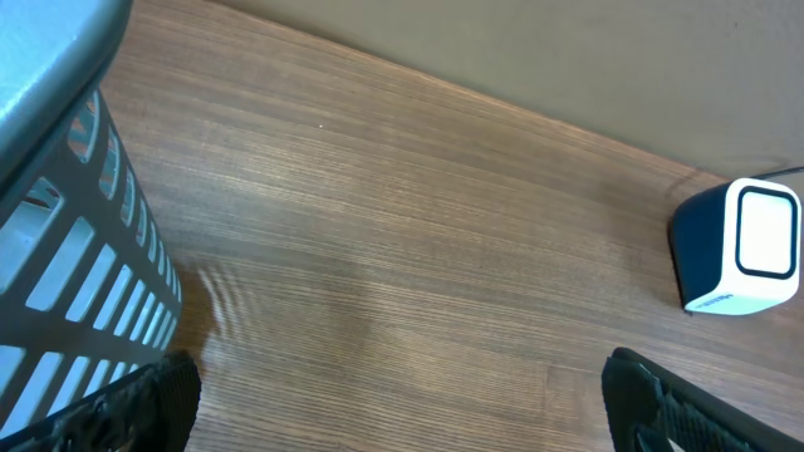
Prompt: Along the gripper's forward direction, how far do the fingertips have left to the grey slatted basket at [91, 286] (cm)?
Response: 4.6 centimetres in the pointing direction.

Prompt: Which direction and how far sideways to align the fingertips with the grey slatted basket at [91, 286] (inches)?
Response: Close to 4.3 inches to the left.

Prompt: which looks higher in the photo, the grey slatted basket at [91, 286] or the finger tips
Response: In the photo, the grey slatted basket at [91, 286] appears higher than the finger tips.

